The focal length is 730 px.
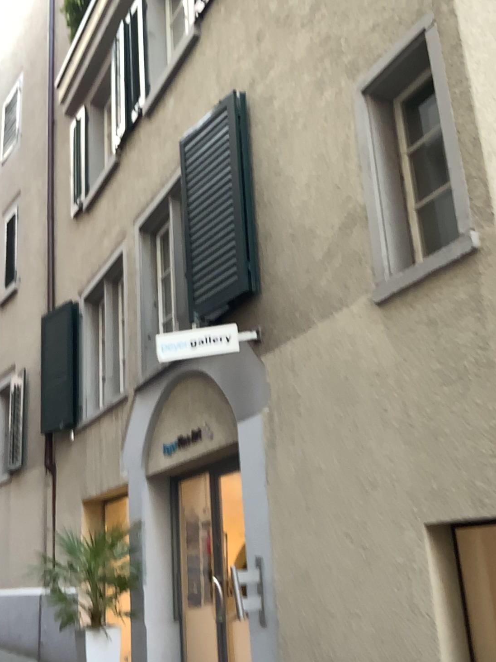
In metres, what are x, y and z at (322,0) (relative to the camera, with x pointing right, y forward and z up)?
(0.46, 4.52, 2.05)

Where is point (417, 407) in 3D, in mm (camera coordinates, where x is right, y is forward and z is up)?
(797, 3443, -361)

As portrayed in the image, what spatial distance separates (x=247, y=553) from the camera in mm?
4751

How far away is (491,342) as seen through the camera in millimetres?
3055

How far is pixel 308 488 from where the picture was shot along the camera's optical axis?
4.21 m

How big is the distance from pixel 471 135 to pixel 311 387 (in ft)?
5.53

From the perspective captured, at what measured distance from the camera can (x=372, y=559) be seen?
142 inches

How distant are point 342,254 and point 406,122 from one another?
2.84ft

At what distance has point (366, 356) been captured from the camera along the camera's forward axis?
3833 millimetres

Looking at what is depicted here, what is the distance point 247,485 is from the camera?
190 inches

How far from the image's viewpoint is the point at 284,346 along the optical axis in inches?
181

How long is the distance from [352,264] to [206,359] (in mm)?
1403

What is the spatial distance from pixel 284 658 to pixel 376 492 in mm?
1375

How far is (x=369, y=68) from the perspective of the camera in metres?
3.96

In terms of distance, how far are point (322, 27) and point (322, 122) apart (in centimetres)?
61

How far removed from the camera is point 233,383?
16.1 ft

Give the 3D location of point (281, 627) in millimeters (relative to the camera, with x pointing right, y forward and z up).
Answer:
(200, 4398, -1787)
